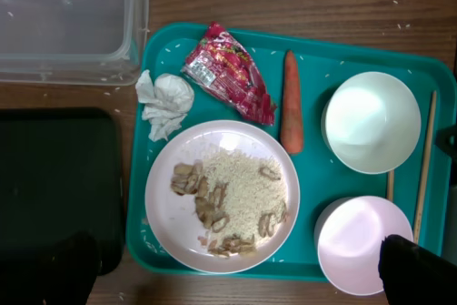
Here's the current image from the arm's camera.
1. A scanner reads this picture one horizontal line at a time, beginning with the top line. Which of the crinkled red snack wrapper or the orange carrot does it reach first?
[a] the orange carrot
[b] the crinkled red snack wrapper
b
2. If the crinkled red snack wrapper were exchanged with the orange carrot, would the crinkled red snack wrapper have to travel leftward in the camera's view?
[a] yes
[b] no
b
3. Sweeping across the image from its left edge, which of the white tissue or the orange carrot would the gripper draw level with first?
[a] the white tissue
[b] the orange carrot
a
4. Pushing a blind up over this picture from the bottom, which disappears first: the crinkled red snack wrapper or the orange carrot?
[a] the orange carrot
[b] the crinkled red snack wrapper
a
